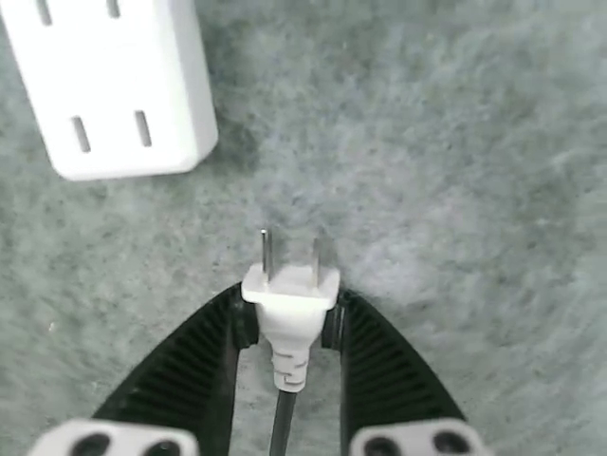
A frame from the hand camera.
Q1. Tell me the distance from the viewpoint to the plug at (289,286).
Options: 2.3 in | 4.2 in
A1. 4.2 in

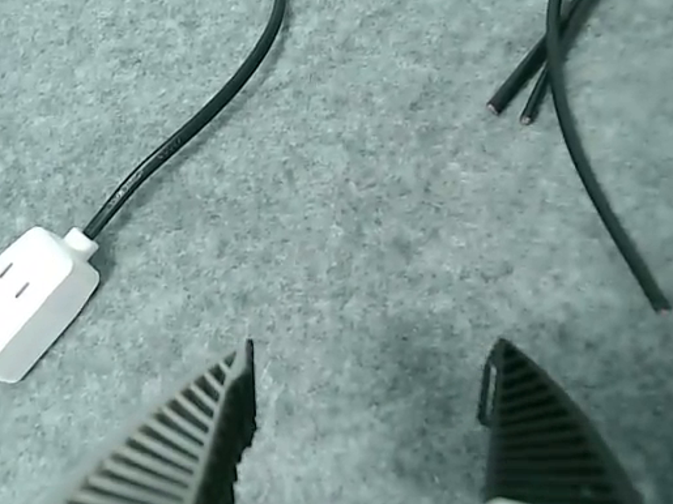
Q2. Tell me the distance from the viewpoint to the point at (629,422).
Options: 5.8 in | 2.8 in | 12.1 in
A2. 5.8 in

